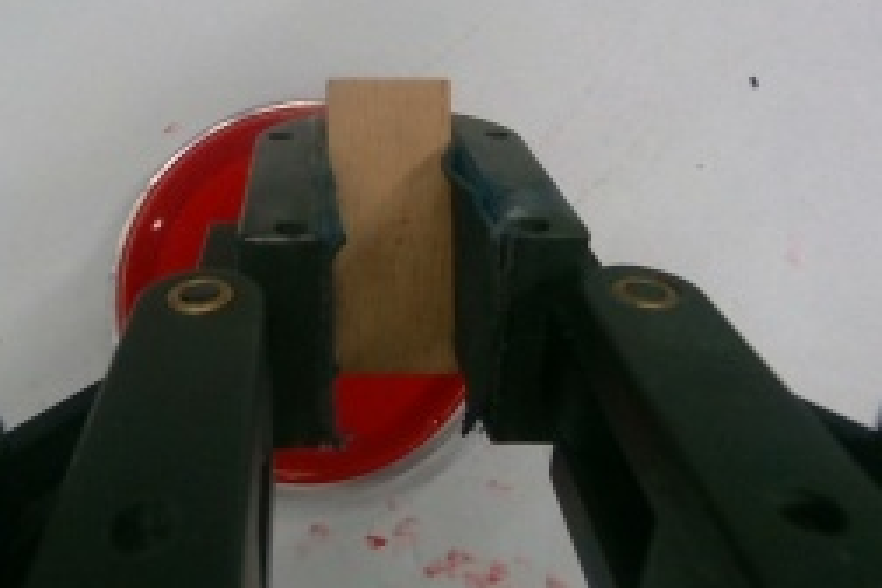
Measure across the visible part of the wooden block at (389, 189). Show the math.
Actual size ≈ 3.9 cm
Edge pixels: (387, 81), (393, 368)
Apparent size = sqrt((393 - 387)^2 + (368 - 81)^2) = 287 px
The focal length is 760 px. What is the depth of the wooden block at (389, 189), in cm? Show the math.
Distance from the camera = focal length * actual size / apparent size = 760 * 3.9 / 287 = 10.3 cm
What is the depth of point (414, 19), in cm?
17.9
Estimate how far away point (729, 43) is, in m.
0.175
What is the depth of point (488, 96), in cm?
17.4
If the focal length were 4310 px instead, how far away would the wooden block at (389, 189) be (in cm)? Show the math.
Distance from the camera = focal length * actual size / apparent size = 4310 * 3.9 / 287 = 58.6 cm
